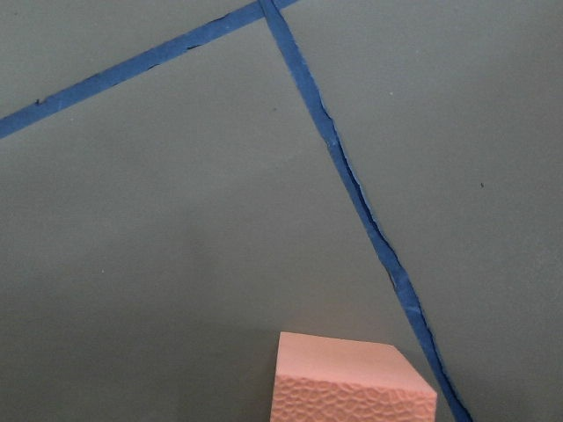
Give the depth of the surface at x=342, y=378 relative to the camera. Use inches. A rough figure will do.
Close to 6 in.
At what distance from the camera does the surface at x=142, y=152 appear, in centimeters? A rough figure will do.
It's 22 cm away.
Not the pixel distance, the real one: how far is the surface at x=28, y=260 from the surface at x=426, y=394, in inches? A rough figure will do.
Roughly 8 in in a straight line.
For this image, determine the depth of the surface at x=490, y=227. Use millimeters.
About 213 mm from the camera.
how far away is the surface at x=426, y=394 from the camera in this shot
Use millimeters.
Maybe 150 mm.
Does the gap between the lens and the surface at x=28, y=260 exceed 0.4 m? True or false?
False
